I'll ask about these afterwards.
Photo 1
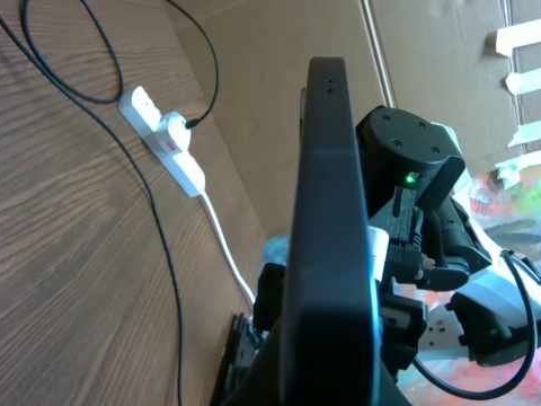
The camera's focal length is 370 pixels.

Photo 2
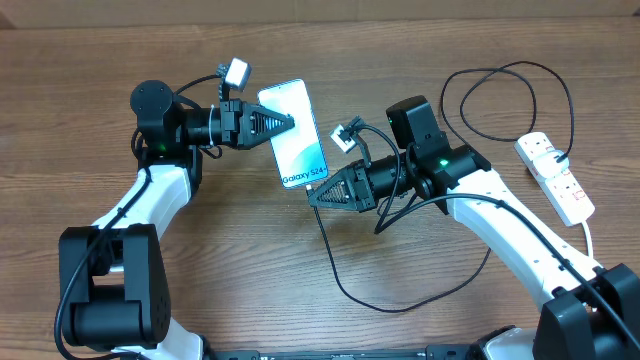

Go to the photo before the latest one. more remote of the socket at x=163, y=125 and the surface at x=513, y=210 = surface at x=513, y=210
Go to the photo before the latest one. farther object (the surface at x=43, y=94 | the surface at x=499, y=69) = surface at x=499, y=69
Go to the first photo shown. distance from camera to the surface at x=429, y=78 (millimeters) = 879
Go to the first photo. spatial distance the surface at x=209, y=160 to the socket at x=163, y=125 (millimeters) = 263
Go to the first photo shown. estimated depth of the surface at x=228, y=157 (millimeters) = 974
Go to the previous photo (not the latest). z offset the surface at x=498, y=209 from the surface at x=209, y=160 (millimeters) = 167
